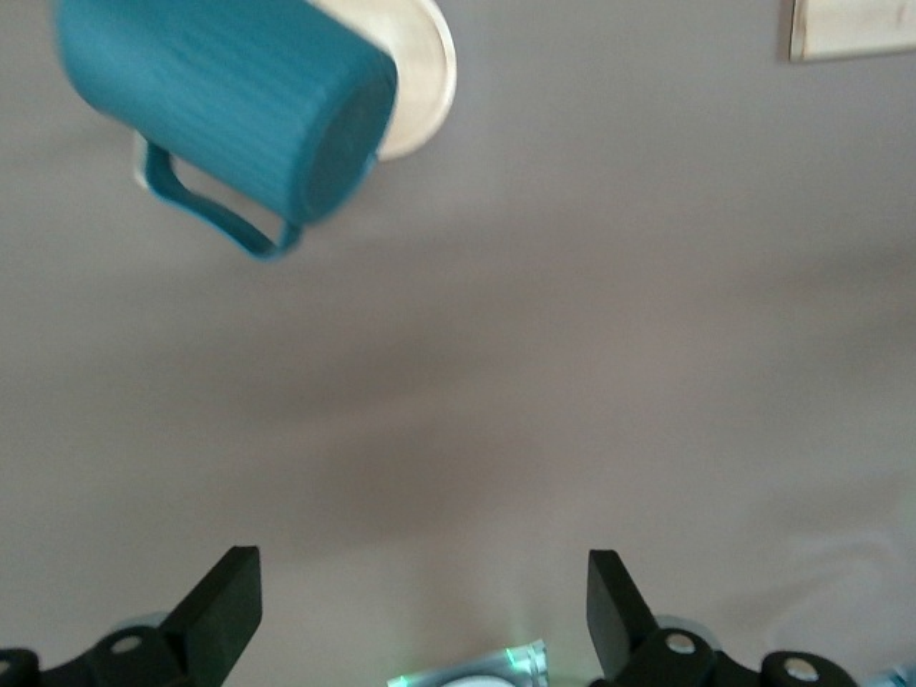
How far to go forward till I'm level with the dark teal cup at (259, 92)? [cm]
3.1 centimeters
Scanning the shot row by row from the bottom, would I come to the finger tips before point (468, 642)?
No
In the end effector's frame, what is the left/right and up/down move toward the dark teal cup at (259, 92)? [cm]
Left: 5.7 centimeters / up: 14.5 centimeters
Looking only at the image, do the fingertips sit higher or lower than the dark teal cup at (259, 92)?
Lower
